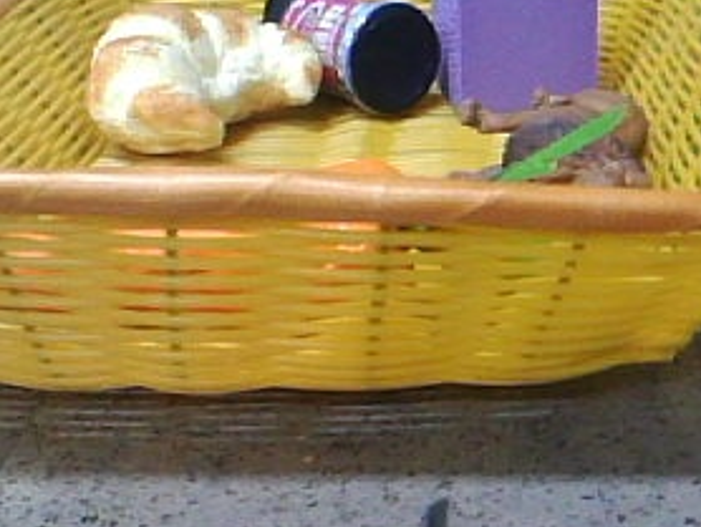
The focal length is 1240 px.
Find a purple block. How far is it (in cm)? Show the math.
Position in the image: (515, 6)
Edges: (441, 30), (599, 20)
Size in pixels = √((599 − 441)² + (30 − 20)²) = 158 px
True size ≈ 6.5 cm
Depth = focal length × true size ÷ size in pixels = 1240 × 6.5 ÷ 158 = 51.0 cm
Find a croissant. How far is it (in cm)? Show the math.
Position in the image: (180, 71)
Edges: (89, 78), (318, 78)
Size in pixels = 318 − 89 = 229 px
True size ≈ 9.2 cm
Depth = focal length × true size ÷ size in pixels = 1240 × 9.2 ÷ 229 = 49.8 cm
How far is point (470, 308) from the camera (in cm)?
27.1
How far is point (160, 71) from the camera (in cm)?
47.4
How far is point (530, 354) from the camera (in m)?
0.289
